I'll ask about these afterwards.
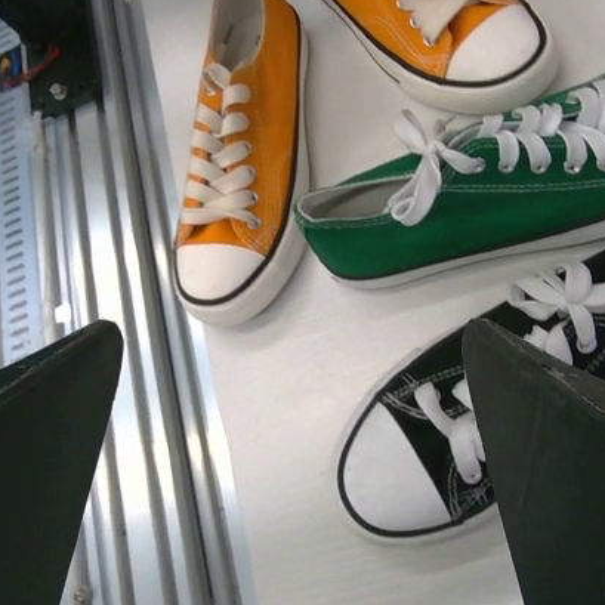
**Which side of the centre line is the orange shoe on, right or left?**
Right

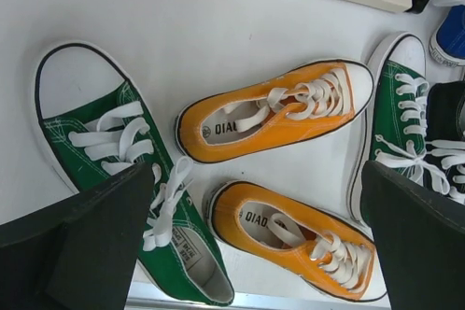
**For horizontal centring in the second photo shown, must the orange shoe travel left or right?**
Left

